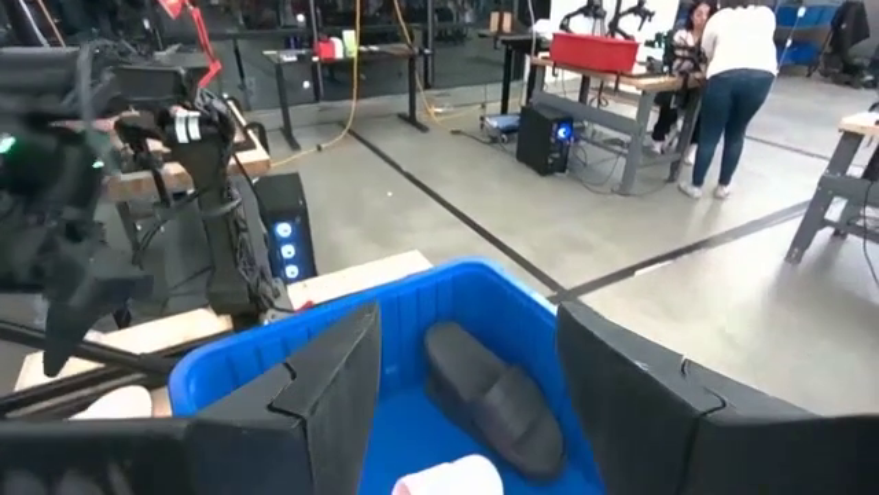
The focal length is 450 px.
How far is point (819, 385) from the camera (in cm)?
181.3
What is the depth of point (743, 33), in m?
2.918
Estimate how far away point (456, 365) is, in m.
0.615
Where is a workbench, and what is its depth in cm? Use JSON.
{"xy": [646, 117], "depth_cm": 316.1}
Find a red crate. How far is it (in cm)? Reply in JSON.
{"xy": [592, 51], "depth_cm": 328.8}
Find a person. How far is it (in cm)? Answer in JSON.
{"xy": [727, 76], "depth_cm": 294.7}
